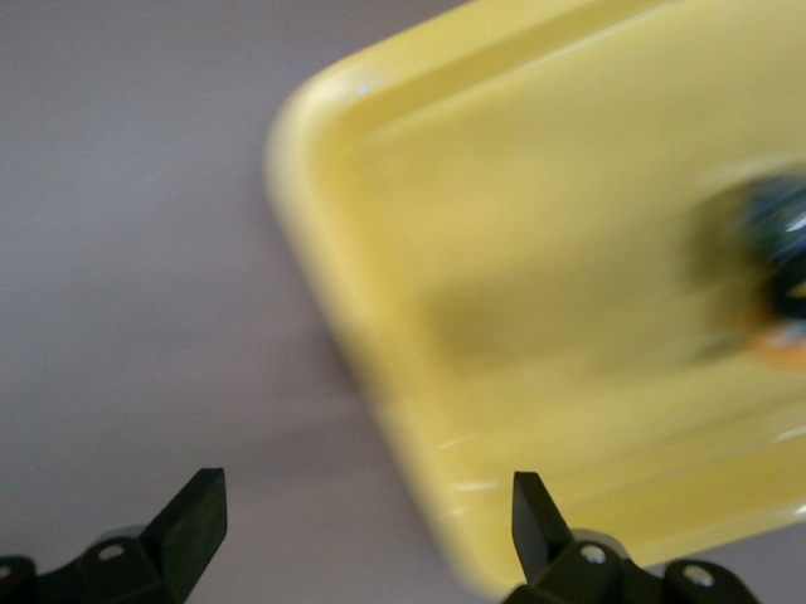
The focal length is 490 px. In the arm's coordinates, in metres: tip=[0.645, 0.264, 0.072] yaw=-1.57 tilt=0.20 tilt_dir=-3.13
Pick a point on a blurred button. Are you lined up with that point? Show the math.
Blurred button: pixel (773, 266)
Spot straight below the gripper: (381, 379)
Offset right in the picture ~ 0.161 m
Offset up in the picture ~ 0.060 m
Picture right, in the arm's axes = (cos(yaw), sin(yaw)) = (cos(-1.57), sin(-1.57)) = (0.001, -1.000)
Picture up, in the arm's axes = (-sin(yaw), cos(yaw)) = (1.000, 0.001)
Move = offset right * picture right + offset up * picture up = 0.161 * (0.001, -1.000) + 0.060 * (1.000, 0.001) = (0.060, -0.161) m
New position = tip + move = (0.645, 0.264) + (0.060, -0.161) = (0.705, 0.103) m
Distance to move = sqrt(0.060**2 + (-0.161)**2) = 0.172 m
Lined up (within 0.02 m)? 0.172 >= 0.02, so no
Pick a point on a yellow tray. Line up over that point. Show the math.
Yellow tray: pixel (504, 251)
Spot straight below the gripper: (381, 379)
Offset right in the picture ~ 0.055 m
Offset up in the picture ~ 0.062 m
Picture right, in the arm's axes = (cos(yaw), sin(yaw)) = (cos(-1.57), sin(-1.57)) = (0.001, -1.000)
Picture up, in the arm's axes = (-sin(yaw), cos(yaw)) = (1.000, 0.001)
Move = offset right * picture right + offset up * picture up = 0.055 * (0.001, -1.000) + 0.062 * (1.000, 0.001) = (0.062, -0.055) m
New position = tip + move = (0.645, 0.264) + (0.062, -0.055) = (0.707, 0.209) m
Distance to move = sqrt(0.062**2 + (-0.055)**2) = 0.083 m
Lined up before the move (within 0.02 m)? 0.083 >= 0.02, so no
